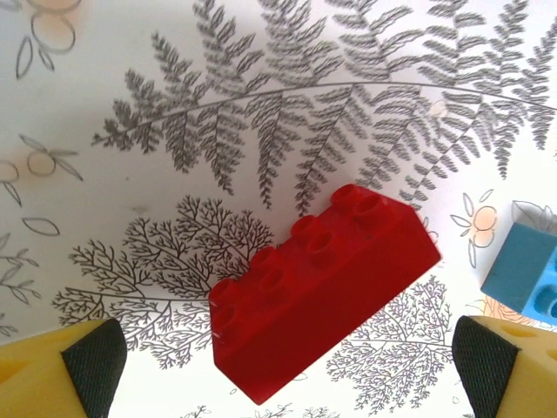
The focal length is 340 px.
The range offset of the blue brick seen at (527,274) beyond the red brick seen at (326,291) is thirty-six millimetres.
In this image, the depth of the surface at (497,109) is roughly one hundred twenty-one millimetres.
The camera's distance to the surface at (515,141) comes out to one hundred twenty-seven millimetres.
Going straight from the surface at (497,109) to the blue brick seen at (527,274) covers sixty-two millimetres.
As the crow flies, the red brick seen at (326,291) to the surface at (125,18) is eighty-eight millimetres.
